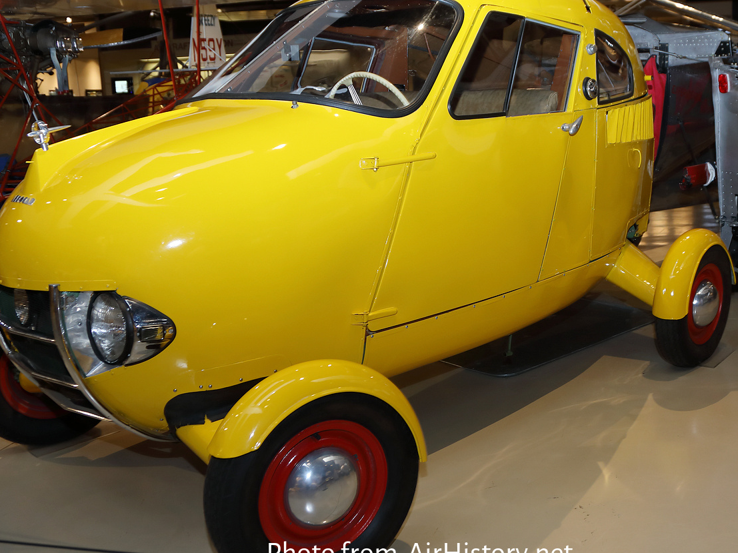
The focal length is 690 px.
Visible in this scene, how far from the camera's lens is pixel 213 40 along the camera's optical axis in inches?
287

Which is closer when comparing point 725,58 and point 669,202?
point 725,58

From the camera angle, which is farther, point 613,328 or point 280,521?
point 613,328

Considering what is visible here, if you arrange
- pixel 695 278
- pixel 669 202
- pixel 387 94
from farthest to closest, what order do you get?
pixel 669 202 → pixel 695 278 → pixel 387 94

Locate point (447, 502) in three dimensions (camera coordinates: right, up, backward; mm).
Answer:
(315, -904, -2761)

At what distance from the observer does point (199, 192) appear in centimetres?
224

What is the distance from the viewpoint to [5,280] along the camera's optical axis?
2397mm

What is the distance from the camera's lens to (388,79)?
3344mm

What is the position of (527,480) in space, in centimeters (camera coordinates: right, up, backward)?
(67, -86, -288)

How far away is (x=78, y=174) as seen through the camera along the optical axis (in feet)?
7.88

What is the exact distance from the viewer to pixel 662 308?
365 centimetres

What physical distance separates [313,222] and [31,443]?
6.71ft

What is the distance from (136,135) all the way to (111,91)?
21.7 m

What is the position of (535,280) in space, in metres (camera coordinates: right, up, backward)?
(0.78, -0.02, -3.17)

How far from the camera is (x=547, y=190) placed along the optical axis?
307cm

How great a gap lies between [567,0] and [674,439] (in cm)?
219

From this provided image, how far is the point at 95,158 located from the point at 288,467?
1263 mm

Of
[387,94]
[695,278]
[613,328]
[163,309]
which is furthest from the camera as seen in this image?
[613,328]

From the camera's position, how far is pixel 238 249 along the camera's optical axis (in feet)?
7.32

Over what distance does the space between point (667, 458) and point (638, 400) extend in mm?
631

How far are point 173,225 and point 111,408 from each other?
0.64 m

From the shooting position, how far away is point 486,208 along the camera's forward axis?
111 inches
